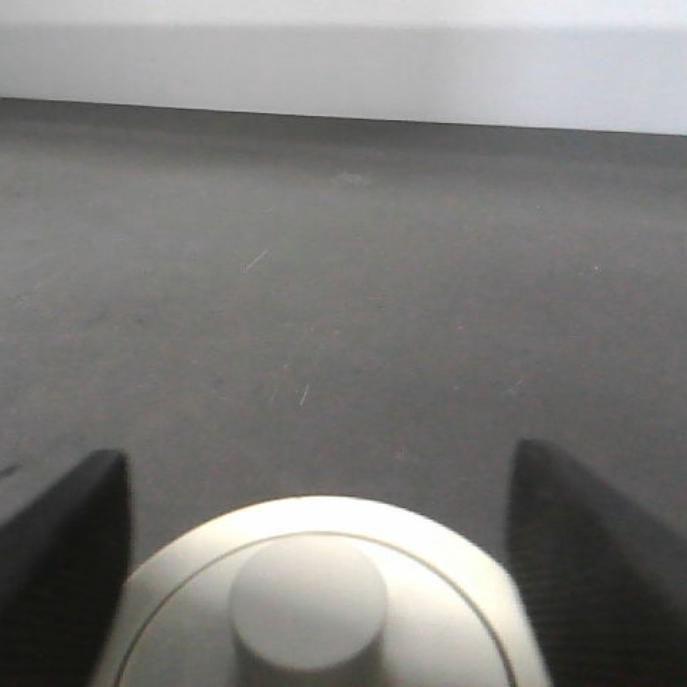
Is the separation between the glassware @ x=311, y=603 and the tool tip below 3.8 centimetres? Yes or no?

Yes

